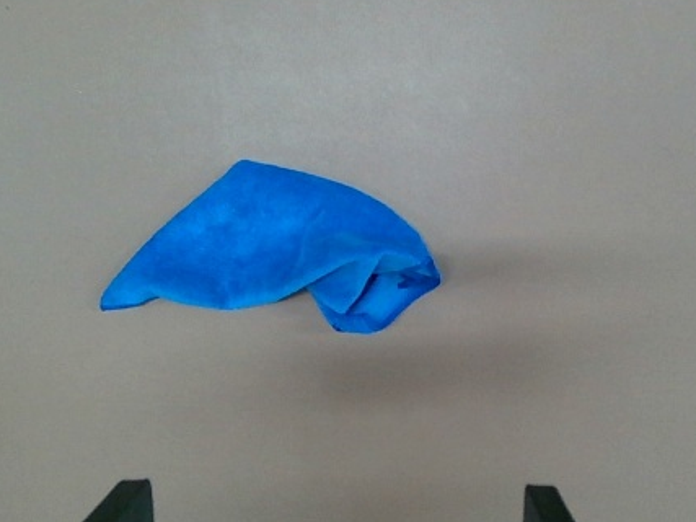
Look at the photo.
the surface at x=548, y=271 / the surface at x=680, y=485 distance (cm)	23
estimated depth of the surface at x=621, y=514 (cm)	55
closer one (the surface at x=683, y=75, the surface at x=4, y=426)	surface at x=683, y=75
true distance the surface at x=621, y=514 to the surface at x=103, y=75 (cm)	59
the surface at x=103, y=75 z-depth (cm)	53
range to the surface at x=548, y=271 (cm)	53
